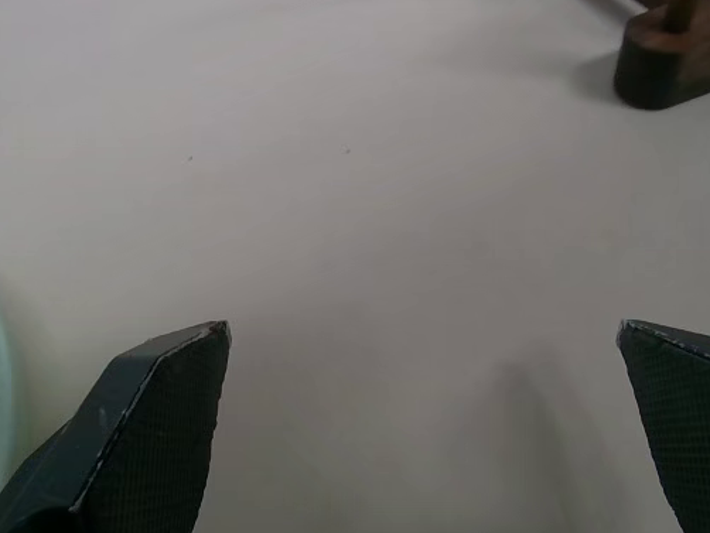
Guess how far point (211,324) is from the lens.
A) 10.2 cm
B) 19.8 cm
A
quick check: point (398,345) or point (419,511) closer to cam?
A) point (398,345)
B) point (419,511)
B
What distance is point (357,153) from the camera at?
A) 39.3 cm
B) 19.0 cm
B
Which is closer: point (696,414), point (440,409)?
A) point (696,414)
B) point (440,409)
A
